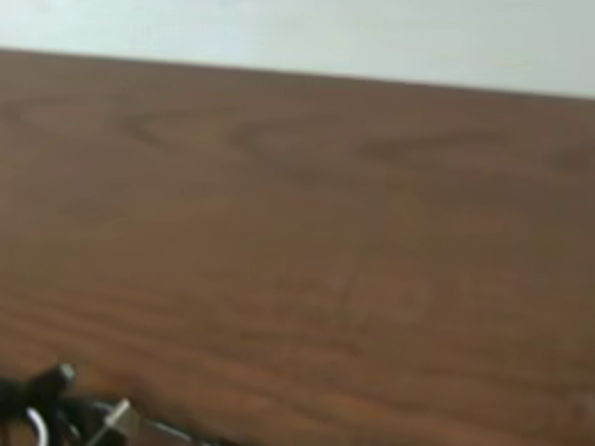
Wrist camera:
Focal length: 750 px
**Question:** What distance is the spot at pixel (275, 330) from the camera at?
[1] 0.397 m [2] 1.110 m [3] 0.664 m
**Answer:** [1] 0.397 m

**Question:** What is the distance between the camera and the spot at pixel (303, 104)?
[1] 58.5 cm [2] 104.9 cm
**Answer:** [1] 58.5 cm

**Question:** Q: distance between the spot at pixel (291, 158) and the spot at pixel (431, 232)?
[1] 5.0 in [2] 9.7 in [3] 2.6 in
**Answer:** [1] 5.0 in

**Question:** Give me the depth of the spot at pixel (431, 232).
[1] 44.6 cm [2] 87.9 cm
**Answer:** [1] 44.6 cm

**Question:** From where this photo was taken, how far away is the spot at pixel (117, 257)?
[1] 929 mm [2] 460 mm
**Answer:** [2] 460 mm

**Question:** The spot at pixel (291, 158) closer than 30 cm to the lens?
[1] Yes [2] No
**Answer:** [2] No

